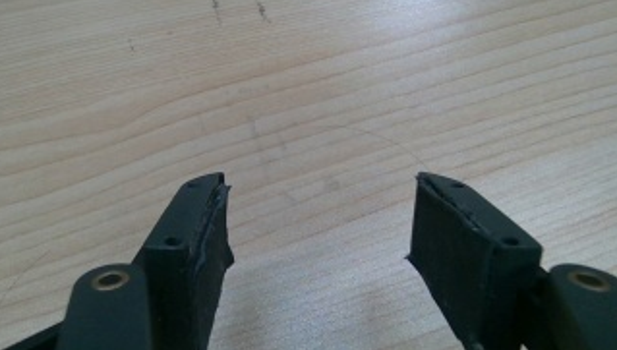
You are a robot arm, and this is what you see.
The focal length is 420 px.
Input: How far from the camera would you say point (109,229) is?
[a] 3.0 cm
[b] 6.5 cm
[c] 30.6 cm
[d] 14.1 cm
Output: [d]
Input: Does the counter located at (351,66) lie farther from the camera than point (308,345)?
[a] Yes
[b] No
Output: [a]
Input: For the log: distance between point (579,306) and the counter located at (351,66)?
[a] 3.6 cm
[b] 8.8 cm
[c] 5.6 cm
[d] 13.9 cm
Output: [d]
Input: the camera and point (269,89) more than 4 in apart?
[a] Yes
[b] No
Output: [a]
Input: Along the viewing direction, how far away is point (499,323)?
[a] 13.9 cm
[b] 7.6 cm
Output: [b]
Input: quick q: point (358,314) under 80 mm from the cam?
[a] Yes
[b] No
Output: [b]
